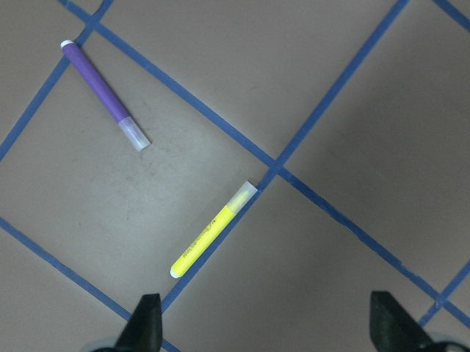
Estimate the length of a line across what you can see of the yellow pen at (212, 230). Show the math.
True size ≈ 12.4 cm
Endpoints: (172, 276), (252, 185)
Size in pixels = √((252 - 172)² + (276 - 185)²) = 121 px
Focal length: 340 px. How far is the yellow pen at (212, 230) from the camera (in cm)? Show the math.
Depth = focal length × true size / size in pixels = 340 × 12.4 / 121 = 34.8 cm
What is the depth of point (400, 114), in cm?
31.9
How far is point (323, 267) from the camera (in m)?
0.34
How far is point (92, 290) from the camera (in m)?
0.36
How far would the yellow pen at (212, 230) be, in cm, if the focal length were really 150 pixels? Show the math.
Depth = focal length × true size / size in pixels = 150 × 12.4 / 121 = 15.4 cm
